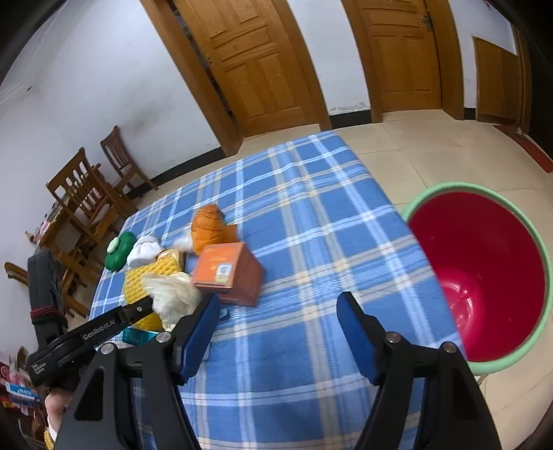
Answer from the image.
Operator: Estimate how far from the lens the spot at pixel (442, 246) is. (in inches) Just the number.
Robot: 11.5
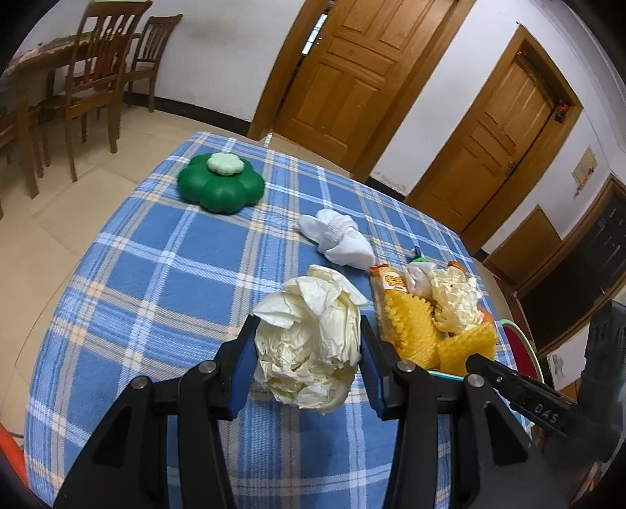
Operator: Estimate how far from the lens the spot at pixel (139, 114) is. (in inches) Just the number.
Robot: 53.8
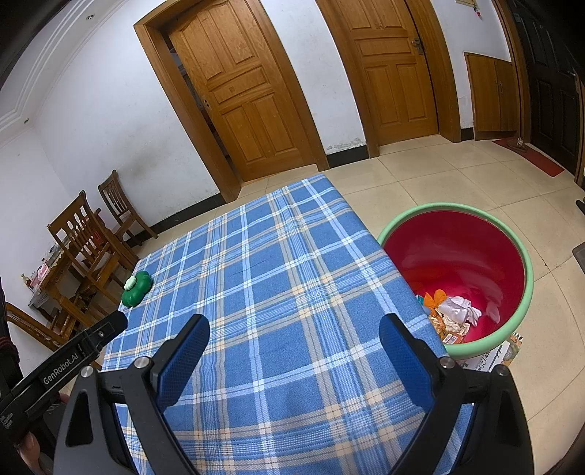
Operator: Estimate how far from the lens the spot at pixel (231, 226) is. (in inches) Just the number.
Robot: 18.1
